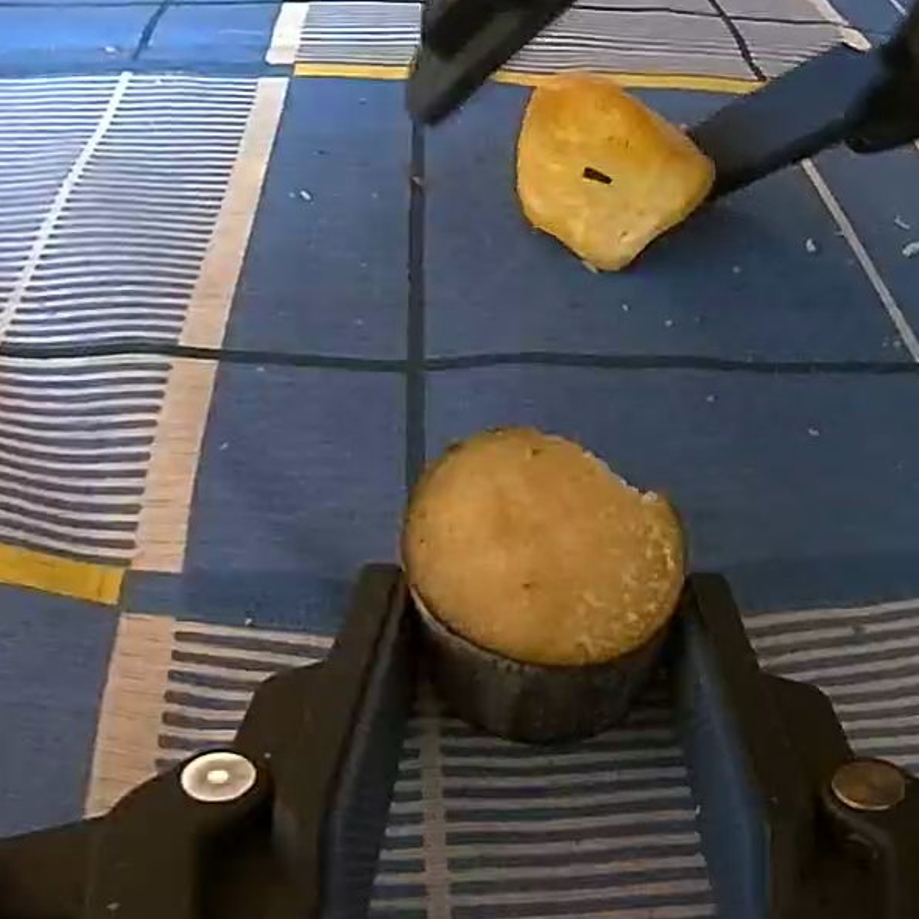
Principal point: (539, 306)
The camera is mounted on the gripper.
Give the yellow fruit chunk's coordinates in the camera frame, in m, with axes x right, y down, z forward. [0.013, -0.032, 0.177]
